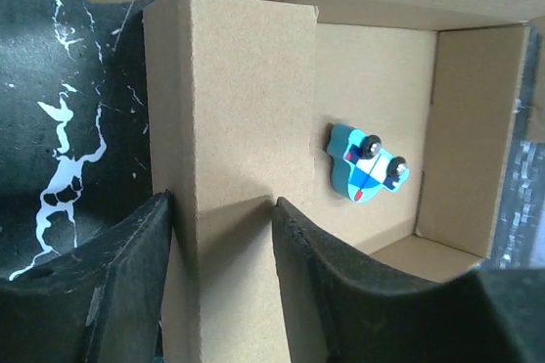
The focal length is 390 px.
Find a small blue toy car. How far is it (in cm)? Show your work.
Pixel: (365, 167)
Edge pixels: (352, 200), (376, 136)
Apparent size = sqrt((376 - 352)^2 + (200 - 136)^2) = 68 px
Physical size: about 4.6 cm
Depth = focal length * physical size / apparent size = 390 * 4.6 / 68 = 26.4 cm
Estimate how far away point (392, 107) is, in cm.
28.7
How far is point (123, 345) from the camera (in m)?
0.084
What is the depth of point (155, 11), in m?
0.146
